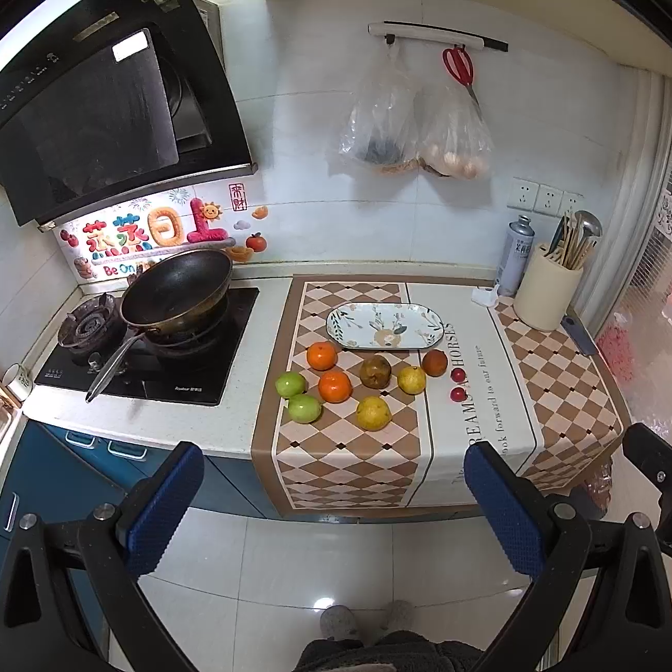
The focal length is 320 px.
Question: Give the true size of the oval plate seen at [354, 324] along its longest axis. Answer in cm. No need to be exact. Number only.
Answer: 28

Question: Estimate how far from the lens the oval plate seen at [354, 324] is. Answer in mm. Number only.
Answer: 766

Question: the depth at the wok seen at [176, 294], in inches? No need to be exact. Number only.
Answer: 31

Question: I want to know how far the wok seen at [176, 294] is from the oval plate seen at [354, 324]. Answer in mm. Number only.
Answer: 492

